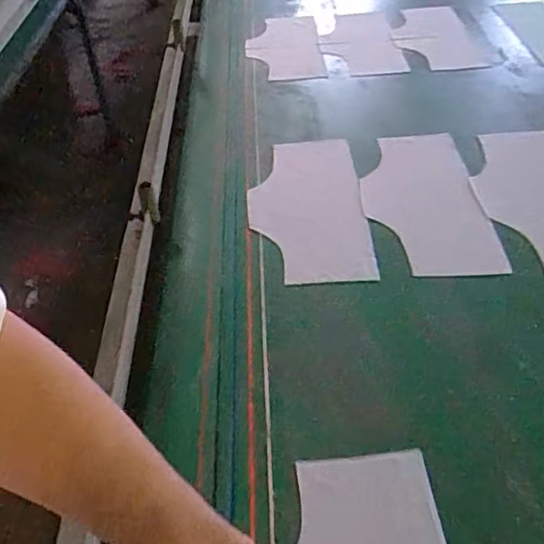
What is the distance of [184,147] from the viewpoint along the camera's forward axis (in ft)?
3.101

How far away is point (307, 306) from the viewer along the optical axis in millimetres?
665

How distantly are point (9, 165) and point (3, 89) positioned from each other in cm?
32.6

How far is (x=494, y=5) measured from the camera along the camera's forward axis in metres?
1.213

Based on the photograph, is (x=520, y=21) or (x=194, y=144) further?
(x=520, y=21)

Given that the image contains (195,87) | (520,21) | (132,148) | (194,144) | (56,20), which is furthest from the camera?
(56,20)

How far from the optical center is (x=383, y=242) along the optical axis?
70.9cm

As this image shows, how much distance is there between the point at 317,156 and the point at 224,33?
50.1 cm

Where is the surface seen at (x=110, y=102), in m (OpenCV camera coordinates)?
(-0.686, -0.722, 2.381)

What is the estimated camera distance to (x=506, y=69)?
0.994 meters

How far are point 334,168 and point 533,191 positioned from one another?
0.290 m

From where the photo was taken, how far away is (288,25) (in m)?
1.210

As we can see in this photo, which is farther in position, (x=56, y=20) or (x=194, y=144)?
(x=56, y=20)

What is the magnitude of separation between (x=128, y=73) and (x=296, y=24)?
1.507 m

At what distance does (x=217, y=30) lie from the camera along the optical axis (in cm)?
117.0

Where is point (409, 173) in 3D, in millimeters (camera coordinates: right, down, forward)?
(199, -142, 809)

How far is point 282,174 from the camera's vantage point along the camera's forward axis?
2.601ft

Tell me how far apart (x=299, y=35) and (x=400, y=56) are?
0.891 ft

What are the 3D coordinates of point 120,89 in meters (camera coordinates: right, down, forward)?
(-0.646, -0.779, 2.391)

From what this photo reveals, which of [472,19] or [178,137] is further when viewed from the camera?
[472,19]

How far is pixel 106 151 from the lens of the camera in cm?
214.9

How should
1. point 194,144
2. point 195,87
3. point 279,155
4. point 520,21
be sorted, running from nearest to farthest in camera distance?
point 279,155 < point 194,144 < point 195,87 < point 520,21

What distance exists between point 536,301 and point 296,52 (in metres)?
0.753
